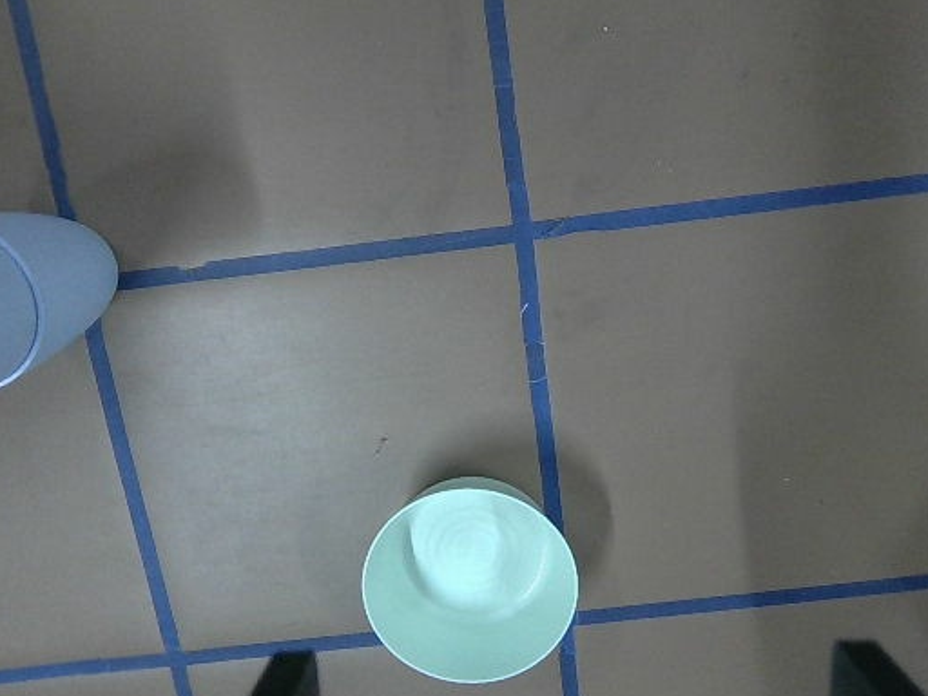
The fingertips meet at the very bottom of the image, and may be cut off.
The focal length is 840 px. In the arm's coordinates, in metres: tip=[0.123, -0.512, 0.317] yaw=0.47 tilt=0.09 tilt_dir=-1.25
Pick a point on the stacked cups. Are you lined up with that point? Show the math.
Stacked cups: at (6, 314)
Spot straight below the gripper: (536, 352)
Gap right in the image ≈ -0.220 m
Gap up in the image ≈ 0.044 m
Image right, in the arm's axes = (cos(yaw), sin(yaw)) = (cos(0.47), sin(0.47)) = (0.892, 0.453)
Image up, in the arm's axes = (-sin(yaw), cos(yaw)) = (-0.453, 0.892)
Move = gap right * image right + gap up * image up = -0.220 * (0.892, 0.453) + 0.044 * (-0.453, 0.892) = (-0.216, -0.060) m
New position = tip + move = (0.123, -0.512) + (-0.216, -0.060) = (-0.093, -0.572) m
Distance to move = sqrt((-0.216)^2 + (-0.060)^2) = 0.224 m
Lined up (within 0.02 m)? 0.224 >= 0.02, so no
